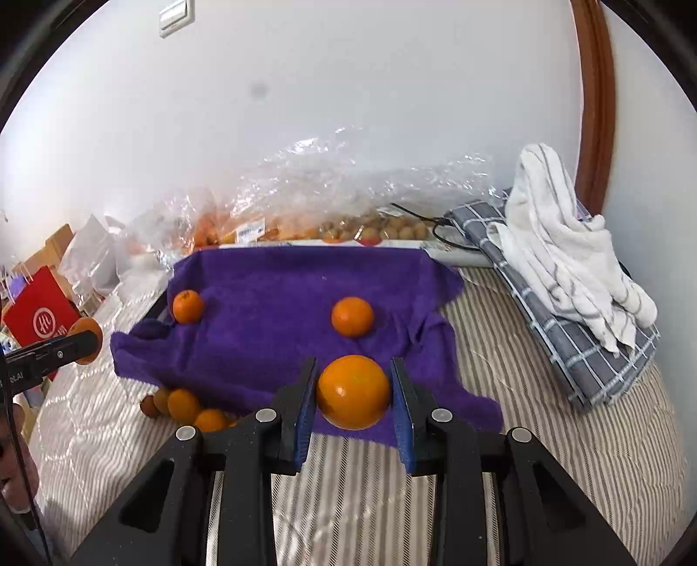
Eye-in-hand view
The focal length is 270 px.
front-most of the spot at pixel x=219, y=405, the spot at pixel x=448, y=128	the spot at pixel x=219, y=405
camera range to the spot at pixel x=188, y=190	419 mm
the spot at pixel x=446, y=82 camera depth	315 mm
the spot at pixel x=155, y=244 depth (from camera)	389 mm
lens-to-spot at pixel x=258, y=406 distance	180 mm
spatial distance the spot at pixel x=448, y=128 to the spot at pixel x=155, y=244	555 mm
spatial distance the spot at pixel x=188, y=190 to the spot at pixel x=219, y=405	426 mm
